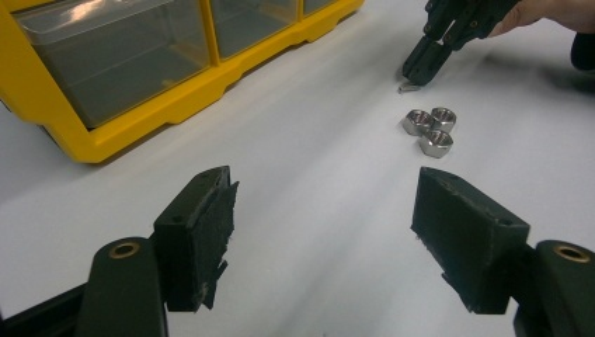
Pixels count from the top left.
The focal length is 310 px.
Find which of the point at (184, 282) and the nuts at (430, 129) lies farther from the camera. The nuts at (430, 129).
